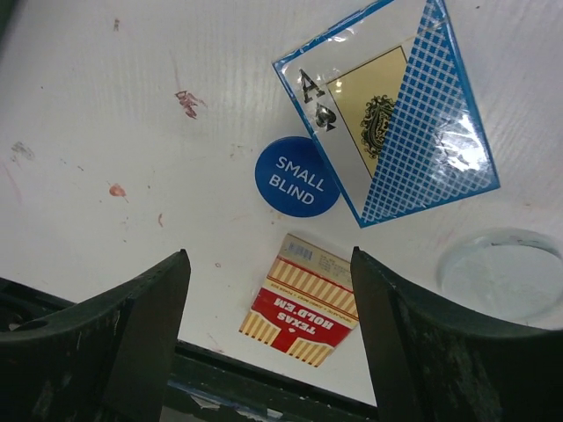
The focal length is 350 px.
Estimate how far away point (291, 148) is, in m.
0.179
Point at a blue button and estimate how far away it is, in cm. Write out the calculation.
Position in the image: (294, 180)
Edges: (273, 142), (313, 215)
Apparent size = sqrt((313 - 273)**2 + (215 - 142)**2) = 83 px
Actual size ~ 4.8 cm
Distance = focal length * actual size / apparent size = 350 * 4.8 / 83 = 20.2 cm
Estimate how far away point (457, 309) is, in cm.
8.3
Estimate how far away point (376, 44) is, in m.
0.127
